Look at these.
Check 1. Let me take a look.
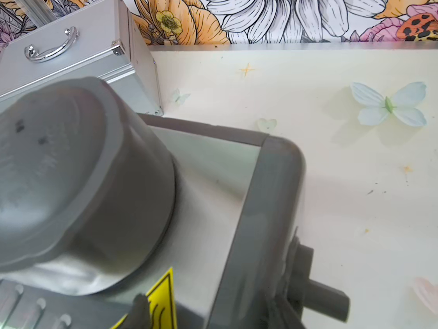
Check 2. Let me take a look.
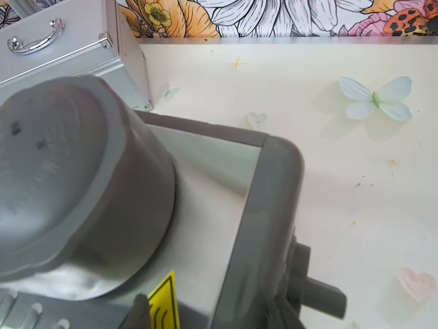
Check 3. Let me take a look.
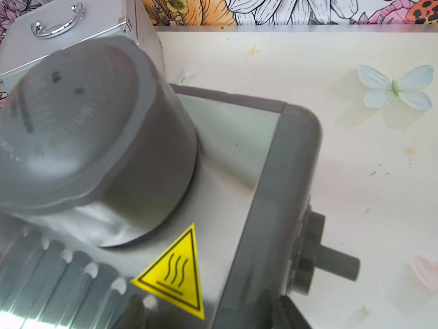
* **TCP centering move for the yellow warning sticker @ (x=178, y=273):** 1.3 cm to the left and 0.3 cm up
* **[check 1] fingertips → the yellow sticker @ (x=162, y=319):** 1.9 cm
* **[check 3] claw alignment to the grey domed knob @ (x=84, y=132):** 4.1 cm to the left and 5.7 cm up
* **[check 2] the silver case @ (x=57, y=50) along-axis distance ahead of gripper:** 36.5 cm
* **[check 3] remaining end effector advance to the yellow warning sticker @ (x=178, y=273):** 1.2 cm
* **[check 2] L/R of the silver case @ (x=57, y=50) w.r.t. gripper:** left
